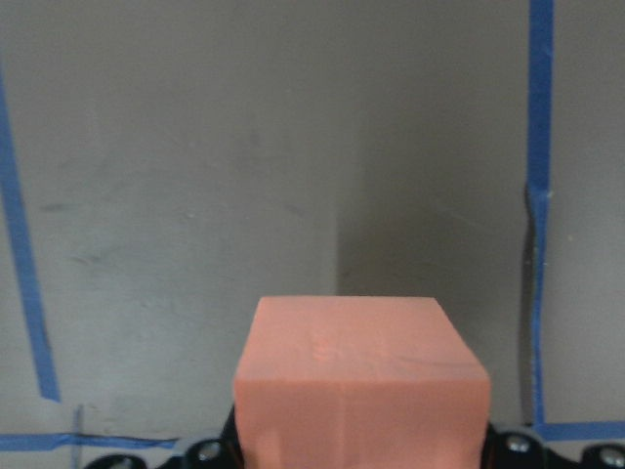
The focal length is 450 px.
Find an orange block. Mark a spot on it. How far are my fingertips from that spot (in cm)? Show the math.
Where the fingertips would meet: pixel (348, 399), depth ≈ 16.0 cm
Orange block: pixel (354, 381), depth ≈ 10.4 cm
Forward = object depth - fingertip depth = 10.4 - 16.0 = -5.6 cm
Right of the fingertips ≈ -0.3 cm
Down from the fingertips ≈ -2.4 cm
Straight-line distance = sqrt(forward^2 + right^2 + down^2) = sqrt((-5.6)^2 + (-0.3)^2 + (-2.4)^2) = 6.1 cm
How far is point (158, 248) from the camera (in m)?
0.209
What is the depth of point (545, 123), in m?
0.194
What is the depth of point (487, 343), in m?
0.213
